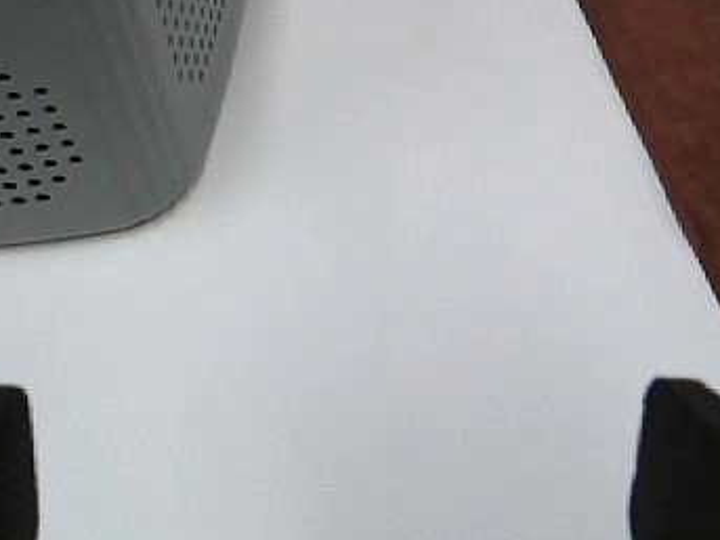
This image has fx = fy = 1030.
**Please tell me the depth of the point at [114, 66] as seen from the camera.
A) 27.4 inches
B) 15.2 inches
C) 49.3 inches
D) 8.4 inches**
B

**Say the depth of the point at [80, 1].
A) 21.5 inches
B) 14.0 inches**
B

**Distance from camera: which is greater, the point at [422, 127] or the point at [666, 333]?
A) the point at [422, 127]
B) the point at [666, 333]**
A

**Which of the point at [74, 295] and the point at [546, 507] is the camera farther from?
A) the point at [546, 507]
B) the point at [74, 295]**
B

